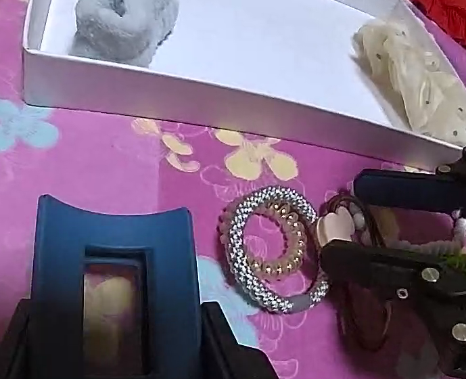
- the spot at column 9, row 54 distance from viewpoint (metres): 0.184
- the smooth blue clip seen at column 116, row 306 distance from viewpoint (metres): 0.144
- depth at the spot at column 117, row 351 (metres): 0.135
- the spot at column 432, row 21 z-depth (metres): 0.515
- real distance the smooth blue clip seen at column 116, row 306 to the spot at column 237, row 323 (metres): 0.049
